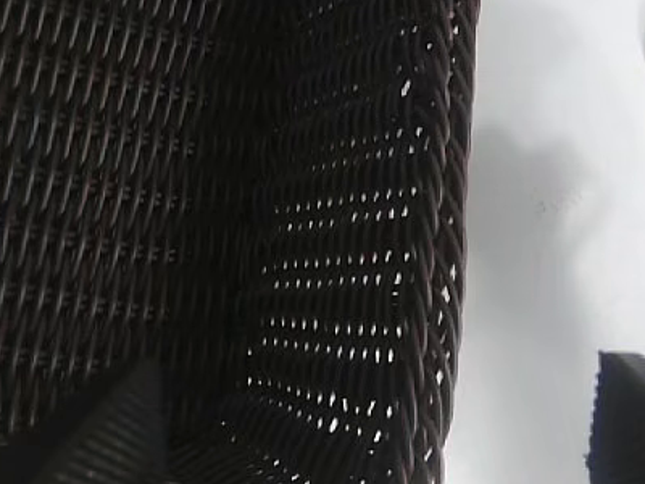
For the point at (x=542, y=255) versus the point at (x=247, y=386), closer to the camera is the point at (x=247, y=386).
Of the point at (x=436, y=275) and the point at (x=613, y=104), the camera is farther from the point at (x=613, y=104).
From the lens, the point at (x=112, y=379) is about 0.109 metres away.
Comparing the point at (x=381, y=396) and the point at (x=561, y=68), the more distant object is the point at (x=561, y=68).
